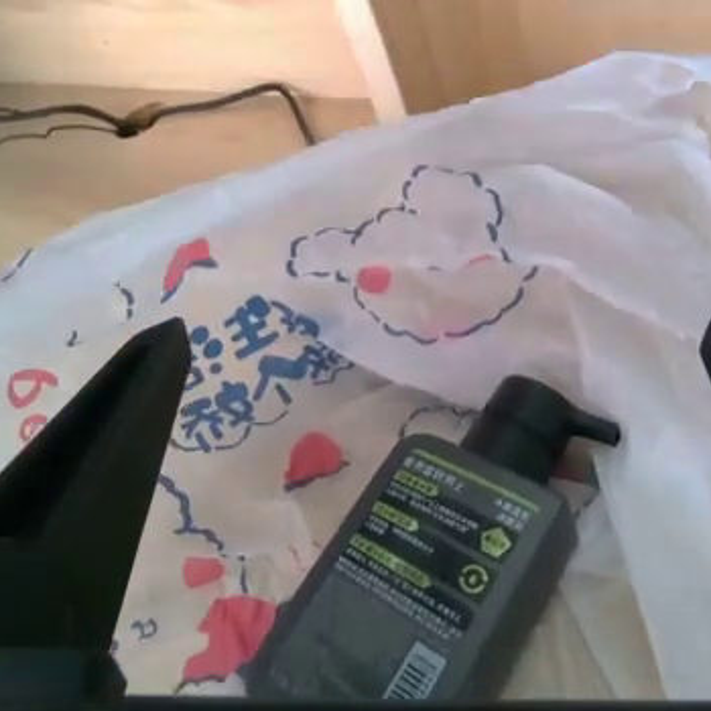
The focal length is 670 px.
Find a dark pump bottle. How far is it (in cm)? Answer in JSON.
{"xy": [411, 612], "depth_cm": 19.3}
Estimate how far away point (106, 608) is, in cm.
8.3
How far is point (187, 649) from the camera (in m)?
0.243
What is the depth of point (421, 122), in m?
0.210
